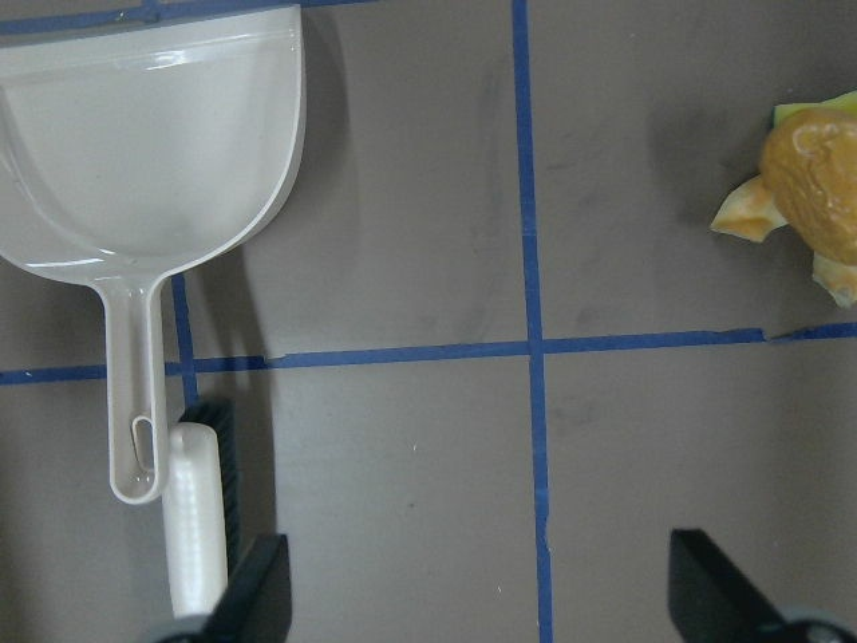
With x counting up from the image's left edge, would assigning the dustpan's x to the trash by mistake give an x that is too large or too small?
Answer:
too small
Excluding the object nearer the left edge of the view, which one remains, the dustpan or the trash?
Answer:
the trash
